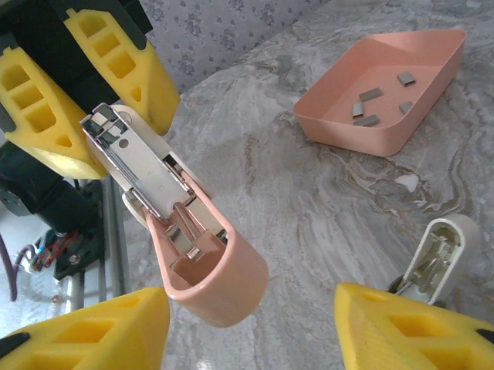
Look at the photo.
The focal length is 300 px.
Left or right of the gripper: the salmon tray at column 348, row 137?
Right.
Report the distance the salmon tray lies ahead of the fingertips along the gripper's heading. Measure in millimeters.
~235 millimeters.
